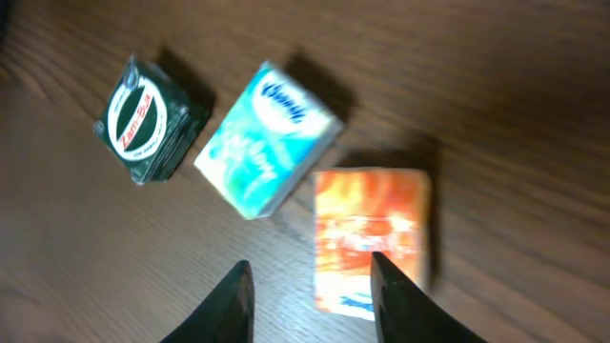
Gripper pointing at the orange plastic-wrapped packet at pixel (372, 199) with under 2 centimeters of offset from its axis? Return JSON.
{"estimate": false}

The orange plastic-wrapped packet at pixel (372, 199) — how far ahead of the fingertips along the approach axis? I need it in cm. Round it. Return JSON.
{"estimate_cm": 6}

